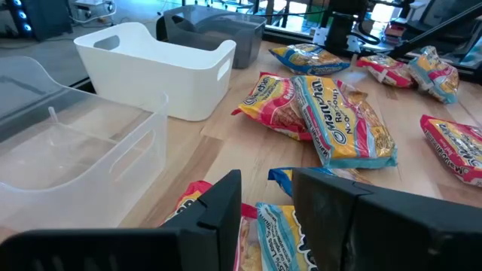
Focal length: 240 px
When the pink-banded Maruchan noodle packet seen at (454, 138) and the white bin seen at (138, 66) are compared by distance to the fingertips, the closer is the white bin.
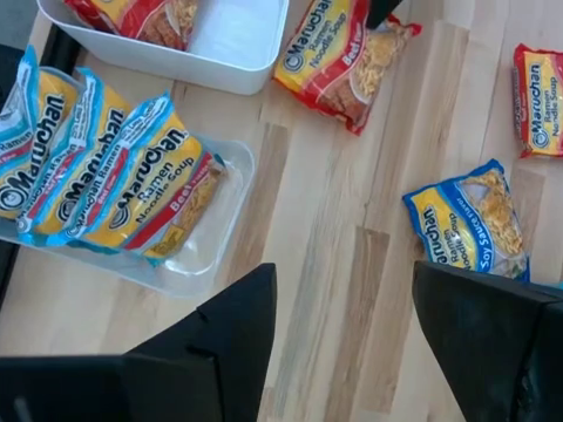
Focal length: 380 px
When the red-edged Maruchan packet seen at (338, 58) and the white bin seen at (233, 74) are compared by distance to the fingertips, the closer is the white bin.
